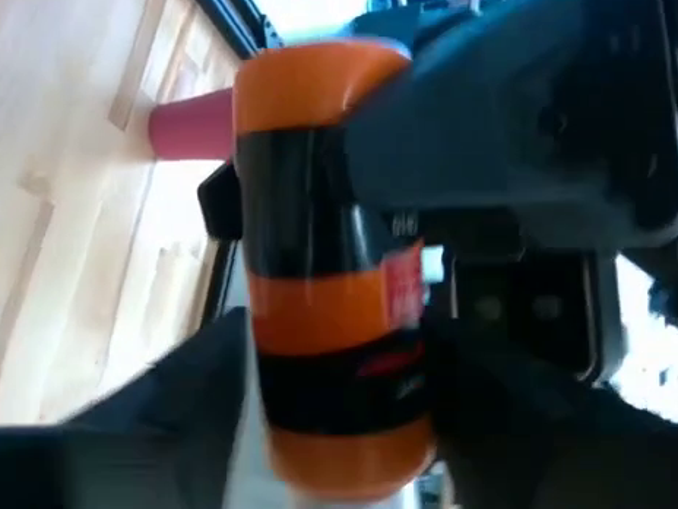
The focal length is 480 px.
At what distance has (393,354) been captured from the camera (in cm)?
8.2

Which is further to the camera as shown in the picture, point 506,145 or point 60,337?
point 60,337

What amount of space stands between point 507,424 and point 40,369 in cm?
39.9

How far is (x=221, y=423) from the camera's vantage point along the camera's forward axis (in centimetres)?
7.9

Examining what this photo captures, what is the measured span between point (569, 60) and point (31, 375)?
41.0 cm

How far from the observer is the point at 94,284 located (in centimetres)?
41.1

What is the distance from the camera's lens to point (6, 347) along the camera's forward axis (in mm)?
335

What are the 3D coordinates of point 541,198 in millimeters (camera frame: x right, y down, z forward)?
(40, -11, 98)

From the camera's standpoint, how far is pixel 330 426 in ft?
0.265

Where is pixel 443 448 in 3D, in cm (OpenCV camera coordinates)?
(1.9, 3.6, 9.1)

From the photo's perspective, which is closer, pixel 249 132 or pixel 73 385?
pixel 249 132

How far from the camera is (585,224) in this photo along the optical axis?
108 millimetres

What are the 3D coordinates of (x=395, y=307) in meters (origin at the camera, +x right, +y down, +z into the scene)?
(0.009, 0.009, 0.082)

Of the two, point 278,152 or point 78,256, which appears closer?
point 278,152

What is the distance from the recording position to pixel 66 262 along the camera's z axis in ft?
1.255

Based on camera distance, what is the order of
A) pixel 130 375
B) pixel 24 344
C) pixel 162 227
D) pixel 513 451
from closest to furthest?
1. pixel 513 451
2. pixel 24 344
3. pixel 130 375
4. pixel 162 227

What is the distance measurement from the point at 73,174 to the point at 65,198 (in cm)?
2.3

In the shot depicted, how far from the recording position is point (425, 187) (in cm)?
8.1

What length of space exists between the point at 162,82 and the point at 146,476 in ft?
1.689

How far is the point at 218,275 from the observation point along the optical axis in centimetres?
57.9

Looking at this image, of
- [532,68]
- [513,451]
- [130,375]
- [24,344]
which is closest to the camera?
[513,451]

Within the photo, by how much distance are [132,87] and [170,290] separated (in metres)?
0.213
